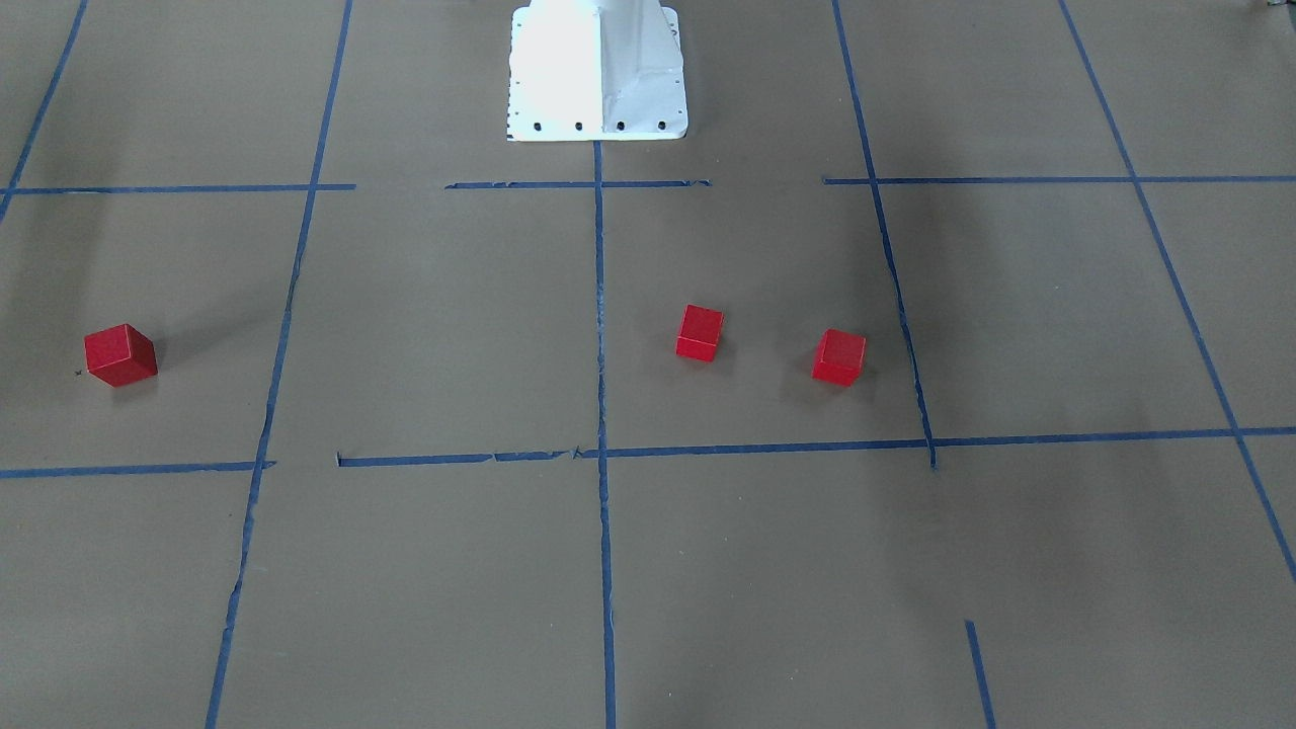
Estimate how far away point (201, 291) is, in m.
0.898
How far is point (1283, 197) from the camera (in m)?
1.042
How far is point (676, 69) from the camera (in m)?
1.070
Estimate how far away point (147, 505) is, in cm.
78.6
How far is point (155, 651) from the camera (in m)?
0.728
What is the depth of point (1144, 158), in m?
1.064
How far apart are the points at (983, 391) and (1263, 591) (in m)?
0.371
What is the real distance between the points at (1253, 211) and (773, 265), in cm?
72.7
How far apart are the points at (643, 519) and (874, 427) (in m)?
0.307
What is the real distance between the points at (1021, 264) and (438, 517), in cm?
83.7
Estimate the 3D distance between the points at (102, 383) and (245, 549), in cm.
28.1
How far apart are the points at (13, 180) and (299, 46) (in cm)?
42.5
